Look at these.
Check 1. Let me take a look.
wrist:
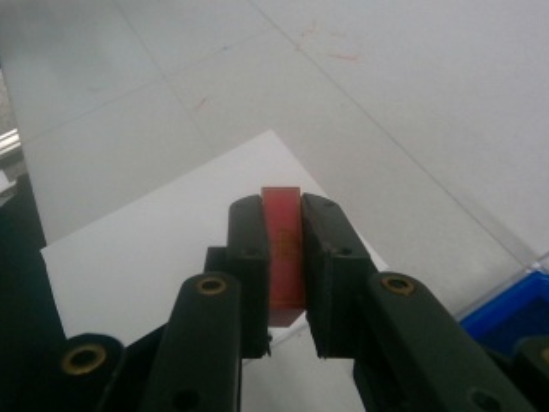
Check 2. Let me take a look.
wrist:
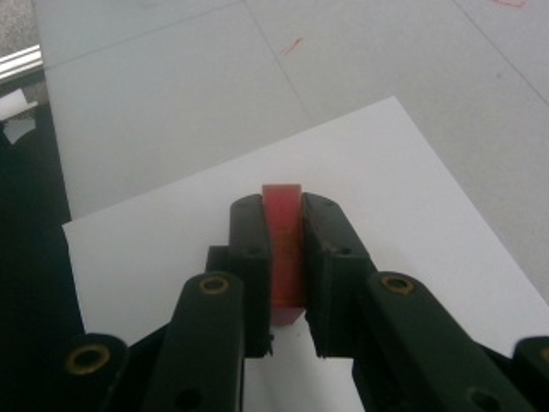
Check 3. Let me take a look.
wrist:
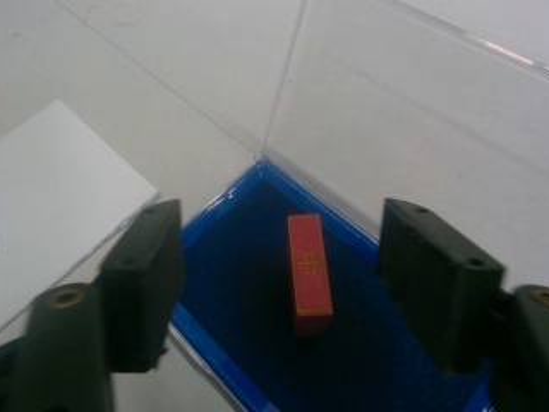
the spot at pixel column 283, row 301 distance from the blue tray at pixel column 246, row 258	24 millimetres
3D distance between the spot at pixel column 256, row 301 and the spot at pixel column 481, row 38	218 millimetres
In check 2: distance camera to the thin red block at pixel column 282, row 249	96 millimetres
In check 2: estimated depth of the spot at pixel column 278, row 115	162 millimetres
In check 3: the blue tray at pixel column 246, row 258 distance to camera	159 millimetres
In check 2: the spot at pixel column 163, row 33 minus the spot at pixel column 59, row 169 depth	29 millimetres
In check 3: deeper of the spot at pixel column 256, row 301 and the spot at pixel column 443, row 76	The spot at pixel column 443, row 76
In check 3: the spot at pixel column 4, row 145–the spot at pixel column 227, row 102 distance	138 millimetres
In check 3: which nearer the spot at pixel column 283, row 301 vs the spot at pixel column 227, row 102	The spot at pixel column 283, row 301
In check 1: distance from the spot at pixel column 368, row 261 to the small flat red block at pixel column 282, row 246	26 millimetres
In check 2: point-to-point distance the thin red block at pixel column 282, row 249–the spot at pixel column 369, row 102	96 millimetres
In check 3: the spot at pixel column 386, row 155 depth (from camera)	201 millimetres
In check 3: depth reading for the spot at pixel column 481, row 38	241 millimetres
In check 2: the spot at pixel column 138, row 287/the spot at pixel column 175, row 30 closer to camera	The spot at pixel column 138, row 287
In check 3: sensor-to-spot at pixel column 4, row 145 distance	213 millimetres
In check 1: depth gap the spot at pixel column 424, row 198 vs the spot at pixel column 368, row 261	121 millimetres
